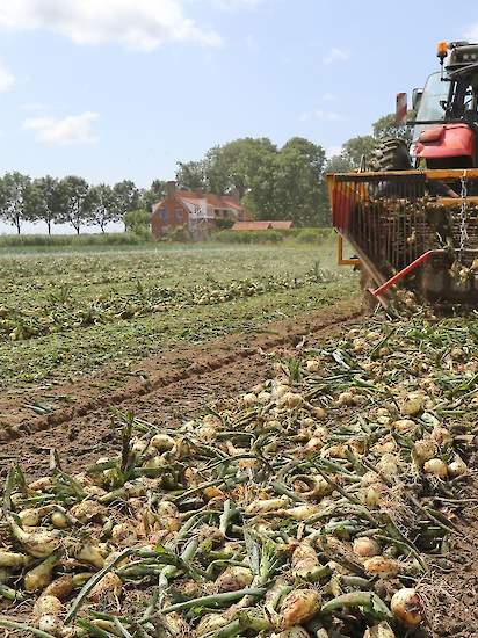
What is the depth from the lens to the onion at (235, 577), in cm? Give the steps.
Opposite edges: (214, 583), (253, 576)
True size parallel to the image plane ≈ 13.2 cm
Apparent size = √((253 − 214)² + (583 − 576)²) = 40 px
Focal length ≈ 810 px
Distance = focal length × true size / apparent size = 810 × 13.2 / 40 = 267.3 cm
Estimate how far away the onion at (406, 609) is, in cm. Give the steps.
Opposite edges: (407, 587), (407, 626)
True size parallel to the image plane ≈ 12.9 cm
Apparent size = 626 − 587 = 39 px
Distance = focal length × true size / apparent size = 810 × 12.9 / 39 = 267.9 cm
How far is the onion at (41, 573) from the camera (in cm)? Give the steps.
Opposite edges: (24, 587), (59, 561)
True size parallel to the image plane ≈ 15.2 cm
Apparent size = √((59 − 24)² + (587 − 561)²) = 44 px
Distance = focal length × true size / apparent size = 810 × 15.2 / 44 = 279.8 cm
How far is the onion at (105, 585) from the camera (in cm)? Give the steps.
Opposite edges: (119, 576), (95, 602)
True size parallel to the image plane ≈ 12.3 cm
Apparent size = √((119 − 95)² + (602 − 576)²) = 35 px
Distance = focal length × true size / apparent size = 810 × 12.3 / 35 = 284.7 cm
